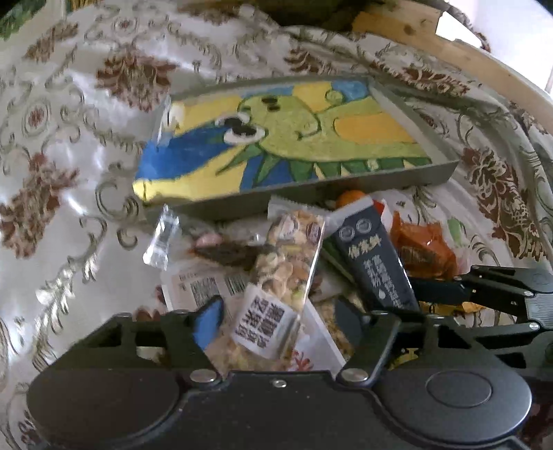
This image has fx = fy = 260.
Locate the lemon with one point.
Not in frame.

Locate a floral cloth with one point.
(86, 114)

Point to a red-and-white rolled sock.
Not in the image.

